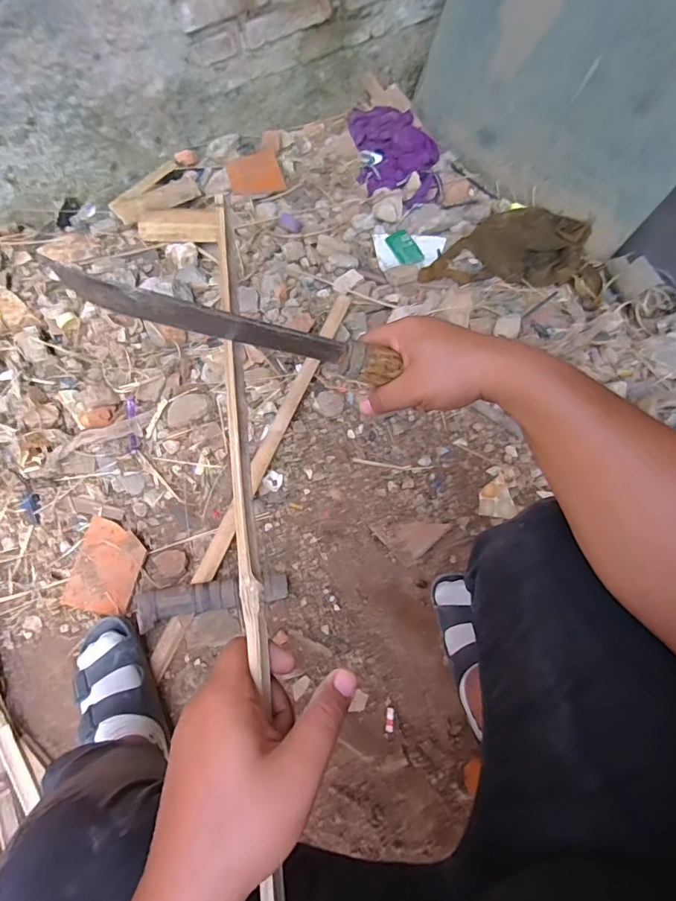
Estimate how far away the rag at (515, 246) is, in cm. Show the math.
Endpoints: (423, 268), (576, 274)
True size ≈ 33.8 cm
Size in the image = sqrt((576 - 423)^2 + (274 - 268)^2) = 153 px
Focal length ≈ 460 px
Distance = focal length * true size / size in the image = 460 * 33.8 / 153 = 101.6 cm
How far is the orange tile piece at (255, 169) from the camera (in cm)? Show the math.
Endpoints: (229, 182), (281, 167)
True size ≈ 13.5 cm
Size in the image = sqrt((281 - 229)^2 + (182 - 167)^2) = 54 px
Distance = focal length * true size / size in the image = 460 * 13.5 / 54 = 115.0 cm
